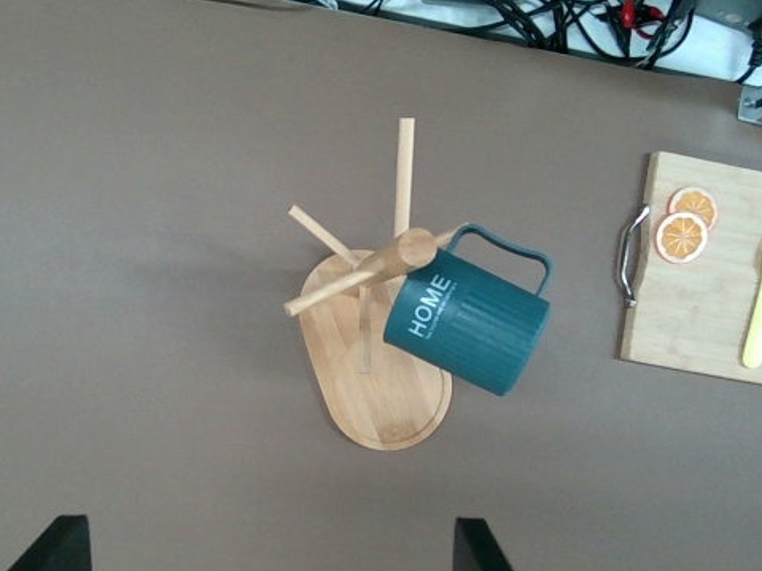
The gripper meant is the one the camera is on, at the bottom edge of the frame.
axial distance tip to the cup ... 26 centimetres.
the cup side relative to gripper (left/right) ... Right.
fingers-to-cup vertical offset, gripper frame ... 4 centimetres up.
